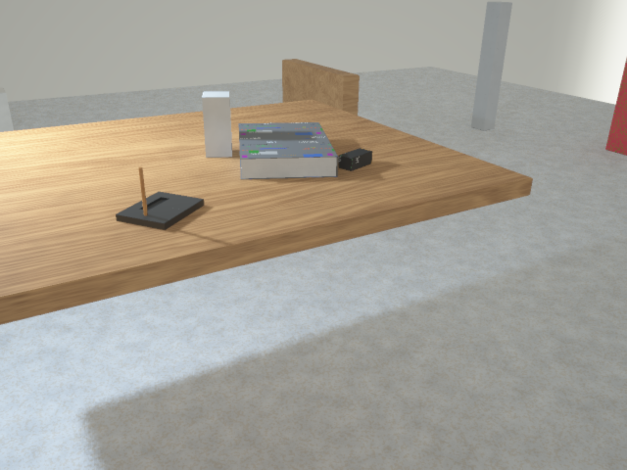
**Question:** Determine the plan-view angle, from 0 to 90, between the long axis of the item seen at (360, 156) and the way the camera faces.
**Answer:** around 40°

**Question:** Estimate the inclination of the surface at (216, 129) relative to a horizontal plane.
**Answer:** around 90°

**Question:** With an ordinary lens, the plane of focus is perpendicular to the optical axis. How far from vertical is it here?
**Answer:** around 25°

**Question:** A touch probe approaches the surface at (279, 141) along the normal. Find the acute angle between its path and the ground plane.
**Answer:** around 90°

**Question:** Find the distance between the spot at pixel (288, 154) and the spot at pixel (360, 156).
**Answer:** around 5 inches

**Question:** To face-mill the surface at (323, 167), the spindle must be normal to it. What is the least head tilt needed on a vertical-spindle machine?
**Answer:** around 90°

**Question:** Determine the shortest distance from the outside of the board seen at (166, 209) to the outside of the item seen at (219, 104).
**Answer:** around 7 inches

